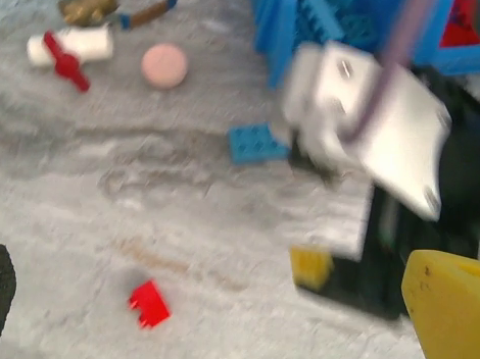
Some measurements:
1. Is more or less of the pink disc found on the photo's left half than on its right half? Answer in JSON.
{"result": "more"}
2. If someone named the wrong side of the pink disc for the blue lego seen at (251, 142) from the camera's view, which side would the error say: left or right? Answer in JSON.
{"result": "left"}
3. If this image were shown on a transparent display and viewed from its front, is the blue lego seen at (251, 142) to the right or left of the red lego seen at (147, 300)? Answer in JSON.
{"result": "right"}
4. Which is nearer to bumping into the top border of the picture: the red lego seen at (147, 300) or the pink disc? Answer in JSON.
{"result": "the pink disc"}
